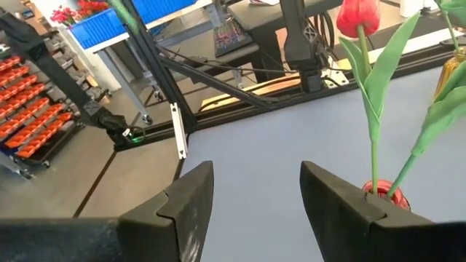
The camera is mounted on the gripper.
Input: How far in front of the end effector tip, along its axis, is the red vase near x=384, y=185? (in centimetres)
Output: Still 10.9 cm.
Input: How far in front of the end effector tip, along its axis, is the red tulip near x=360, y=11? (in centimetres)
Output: Still 10.5 cm.
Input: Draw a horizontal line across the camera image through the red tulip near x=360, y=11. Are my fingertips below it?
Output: Yes.
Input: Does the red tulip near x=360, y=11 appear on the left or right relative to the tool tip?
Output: Right, that's it.
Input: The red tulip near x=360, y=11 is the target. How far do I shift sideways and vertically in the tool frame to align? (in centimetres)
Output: Move 8.3 cm right and 8.0 cm up.
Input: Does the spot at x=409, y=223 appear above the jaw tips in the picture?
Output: No.
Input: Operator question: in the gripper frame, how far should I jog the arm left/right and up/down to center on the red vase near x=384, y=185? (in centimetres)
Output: The gripper should go 13.8 cm right and 7.8 cm down.
